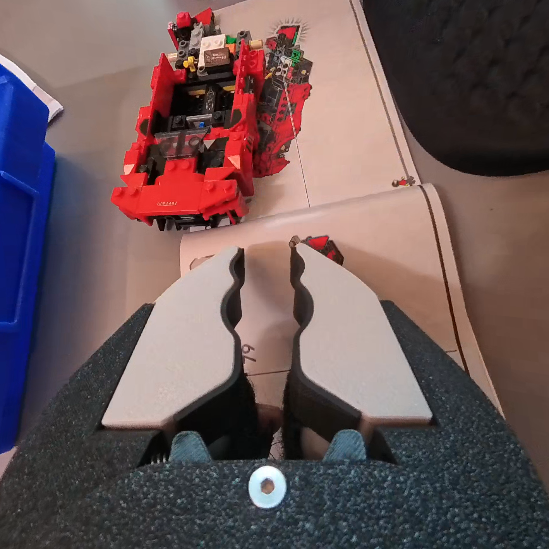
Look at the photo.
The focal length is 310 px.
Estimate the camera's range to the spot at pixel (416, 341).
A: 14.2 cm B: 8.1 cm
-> B
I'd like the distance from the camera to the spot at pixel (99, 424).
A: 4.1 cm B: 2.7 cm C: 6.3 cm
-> C
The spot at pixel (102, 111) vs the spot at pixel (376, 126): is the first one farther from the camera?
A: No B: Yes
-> B
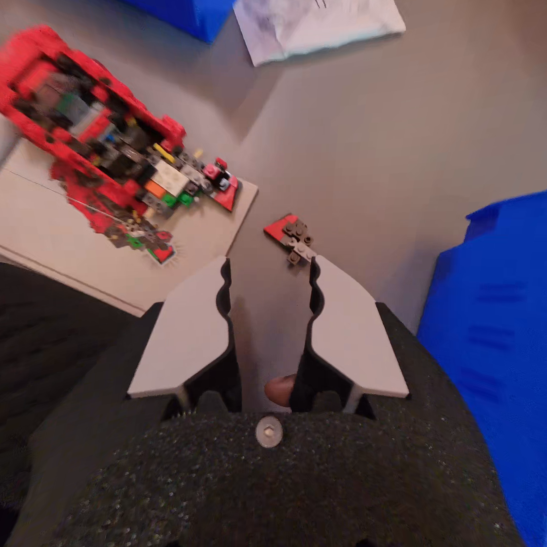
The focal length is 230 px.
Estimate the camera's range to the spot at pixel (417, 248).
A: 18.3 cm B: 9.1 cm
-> A
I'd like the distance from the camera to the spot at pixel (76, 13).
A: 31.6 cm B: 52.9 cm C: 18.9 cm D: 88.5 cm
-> C
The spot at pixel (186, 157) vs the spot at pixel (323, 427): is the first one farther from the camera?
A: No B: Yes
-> B
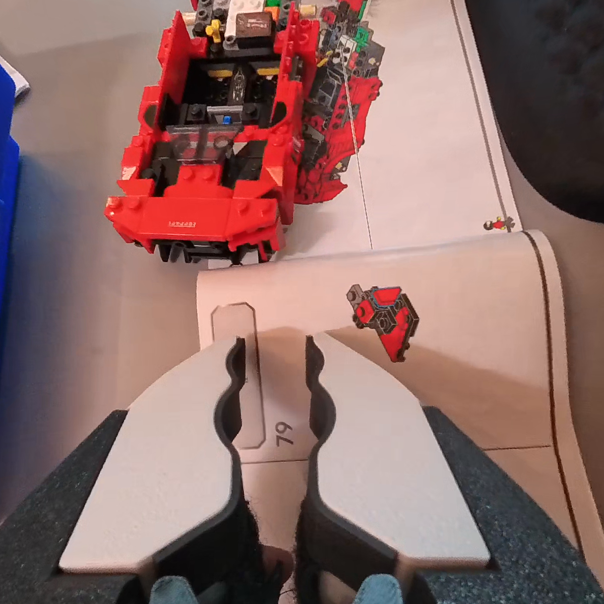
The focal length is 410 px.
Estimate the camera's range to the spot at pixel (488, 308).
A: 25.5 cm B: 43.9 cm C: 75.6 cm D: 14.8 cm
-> D
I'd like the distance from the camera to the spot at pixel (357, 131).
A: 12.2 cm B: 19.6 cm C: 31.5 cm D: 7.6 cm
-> B
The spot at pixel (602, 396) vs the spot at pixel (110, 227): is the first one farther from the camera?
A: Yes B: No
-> B
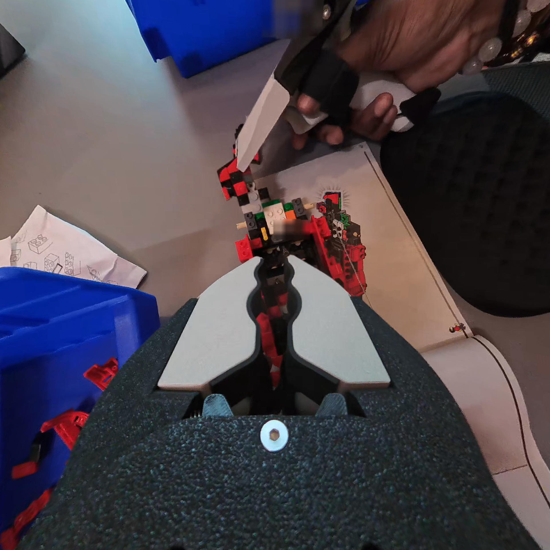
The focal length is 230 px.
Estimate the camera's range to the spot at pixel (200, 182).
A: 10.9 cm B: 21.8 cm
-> B
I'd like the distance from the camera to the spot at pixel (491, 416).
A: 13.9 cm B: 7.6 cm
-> A
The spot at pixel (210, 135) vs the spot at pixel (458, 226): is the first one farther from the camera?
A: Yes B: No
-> A
